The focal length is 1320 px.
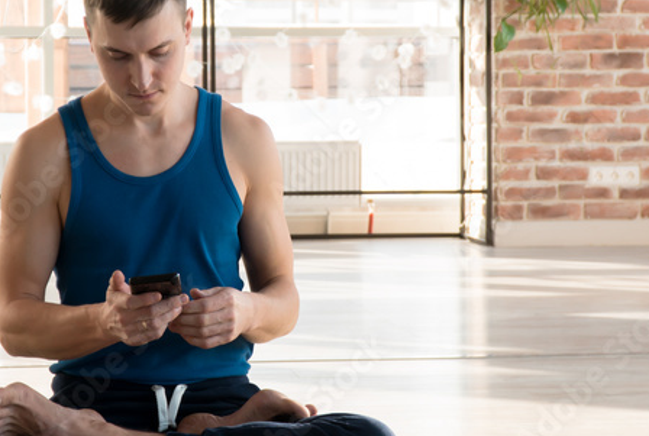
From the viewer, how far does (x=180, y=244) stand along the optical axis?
5.91 ft

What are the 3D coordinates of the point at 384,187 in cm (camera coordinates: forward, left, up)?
(557, -25, 13)

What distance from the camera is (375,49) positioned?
217 inches

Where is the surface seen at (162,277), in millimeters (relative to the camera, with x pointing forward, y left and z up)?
(1584, 194, -72)

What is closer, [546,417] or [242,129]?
[242,129]

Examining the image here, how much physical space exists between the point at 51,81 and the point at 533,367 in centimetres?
305

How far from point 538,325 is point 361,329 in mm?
473

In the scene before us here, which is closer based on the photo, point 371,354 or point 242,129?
point 242,129

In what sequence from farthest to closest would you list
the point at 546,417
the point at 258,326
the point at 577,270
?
the point at 577,270
the point at 546,417
the point at 258,326

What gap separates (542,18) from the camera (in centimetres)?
533

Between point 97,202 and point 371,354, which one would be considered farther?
point 371,354

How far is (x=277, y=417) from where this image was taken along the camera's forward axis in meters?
1.80

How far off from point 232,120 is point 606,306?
224 centimetres

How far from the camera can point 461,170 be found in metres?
5.61

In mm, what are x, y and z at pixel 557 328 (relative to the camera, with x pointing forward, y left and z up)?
(3521, -599, -284)

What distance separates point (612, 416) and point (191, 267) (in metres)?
1.09

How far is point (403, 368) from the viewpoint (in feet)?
9.78

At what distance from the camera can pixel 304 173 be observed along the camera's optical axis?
5.50m

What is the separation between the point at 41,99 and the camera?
543 cm

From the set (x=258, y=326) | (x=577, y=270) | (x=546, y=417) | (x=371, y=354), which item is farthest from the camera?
(x=577, y=270)

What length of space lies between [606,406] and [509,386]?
0.77 ft

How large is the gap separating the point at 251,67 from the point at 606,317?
87.3 inches

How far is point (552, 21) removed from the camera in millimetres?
5354
